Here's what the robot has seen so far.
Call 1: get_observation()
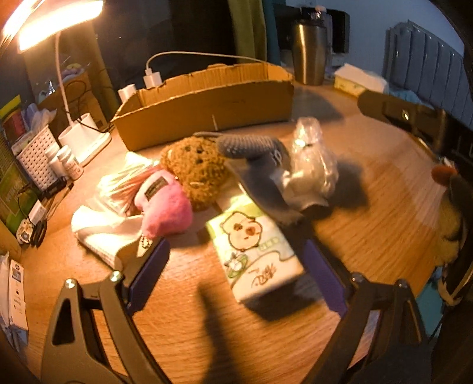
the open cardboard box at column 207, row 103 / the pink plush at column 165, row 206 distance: 14cm
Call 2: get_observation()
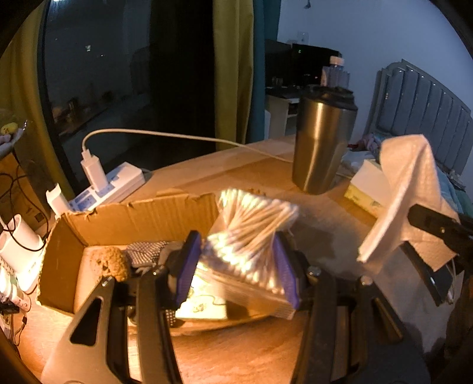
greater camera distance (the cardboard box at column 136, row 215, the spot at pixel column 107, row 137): The spot at pixel column 107, row 137
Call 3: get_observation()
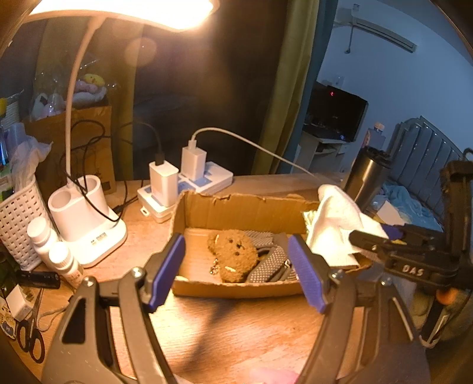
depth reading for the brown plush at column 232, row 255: 21cm
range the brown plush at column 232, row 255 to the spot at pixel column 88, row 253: 20cm
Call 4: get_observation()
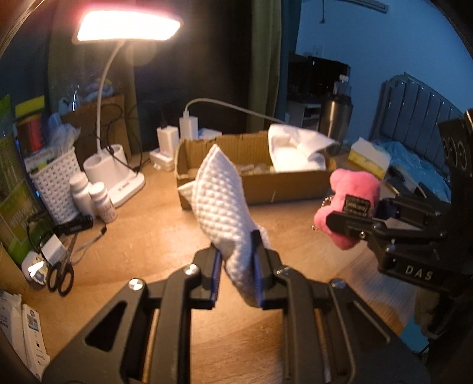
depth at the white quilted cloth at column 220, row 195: 10cm
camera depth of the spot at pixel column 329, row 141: 28cm
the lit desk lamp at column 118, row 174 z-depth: 30cm
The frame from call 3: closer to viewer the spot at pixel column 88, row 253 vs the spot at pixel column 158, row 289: The spot at pixel column 158, row 289
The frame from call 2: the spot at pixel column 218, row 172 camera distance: 34cm
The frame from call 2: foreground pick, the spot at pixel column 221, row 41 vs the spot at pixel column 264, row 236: The spot at pixel column 264, row 236
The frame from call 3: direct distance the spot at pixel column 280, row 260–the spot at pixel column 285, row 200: 9cm
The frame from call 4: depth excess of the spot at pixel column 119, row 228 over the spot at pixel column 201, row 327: 9cm
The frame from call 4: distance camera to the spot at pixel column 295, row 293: 6cm
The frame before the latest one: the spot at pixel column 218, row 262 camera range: 22cm
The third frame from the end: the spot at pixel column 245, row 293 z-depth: 11cm
